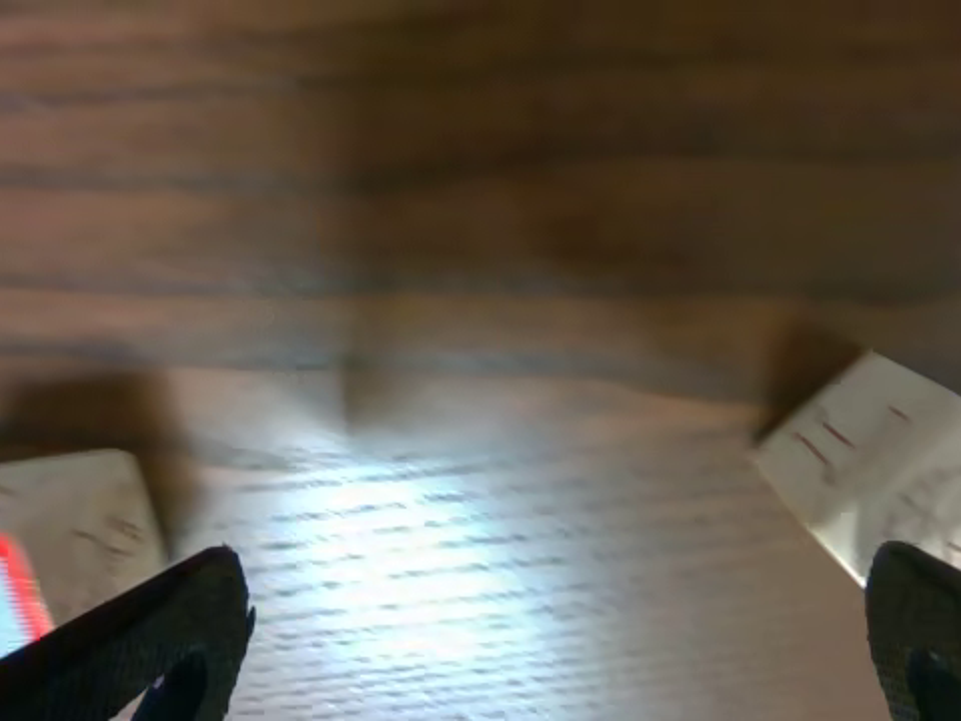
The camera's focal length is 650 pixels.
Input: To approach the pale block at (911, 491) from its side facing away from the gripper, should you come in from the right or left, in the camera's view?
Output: Right
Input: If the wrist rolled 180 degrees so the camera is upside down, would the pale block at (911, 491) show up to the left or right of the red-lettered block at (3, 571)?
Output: Left
